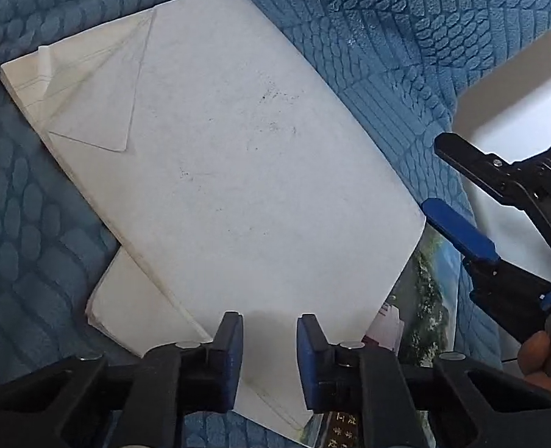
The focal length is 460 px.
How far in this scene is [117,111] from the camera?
0.186m

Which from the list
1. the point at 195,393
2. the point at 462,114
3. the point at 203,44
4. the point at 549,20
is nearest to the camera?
the point at 195,393

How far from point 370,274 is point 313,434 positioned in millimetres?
94

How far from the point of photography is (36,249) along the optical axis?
0.147 meters

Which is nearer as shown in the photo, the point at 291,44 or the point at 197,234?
the point at 197,234

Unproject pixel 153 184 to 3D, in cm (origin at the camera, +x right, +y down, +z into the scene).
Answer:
(-5.0, -1.6, 18.5)

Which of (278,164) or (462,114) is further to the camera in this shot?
(462,114)

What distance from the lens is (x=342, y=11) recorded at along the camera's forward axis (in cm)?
31.5

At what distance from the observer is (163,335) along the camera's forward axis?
16.5 centimetres

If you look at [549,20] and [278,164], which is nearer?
[278,164]

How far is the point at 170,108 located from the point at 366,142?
13.3cm

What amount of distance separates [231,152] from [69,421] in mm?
165

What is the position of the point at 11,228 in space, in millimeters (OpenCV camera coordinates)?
(-94, 2, 144)

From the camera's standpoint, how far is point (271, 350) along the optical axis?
0.629ft

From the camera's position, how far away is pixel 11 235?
5.62 inches

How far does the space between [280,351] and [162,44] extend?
6.22 inches

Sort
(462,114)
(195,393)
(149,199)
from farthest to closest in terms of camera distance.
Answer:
(462,114), (149,199), (195,393)

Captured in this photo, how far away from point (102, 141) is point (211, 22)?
4.22 inches

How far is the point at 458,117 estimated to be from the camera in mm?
483

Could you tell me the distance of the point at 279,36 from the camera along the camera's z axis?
0.272 m

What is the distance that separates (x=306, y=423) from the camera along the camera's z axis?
18.9cm

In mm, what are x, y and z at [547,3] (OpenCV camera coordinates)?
(212, -171, 280)
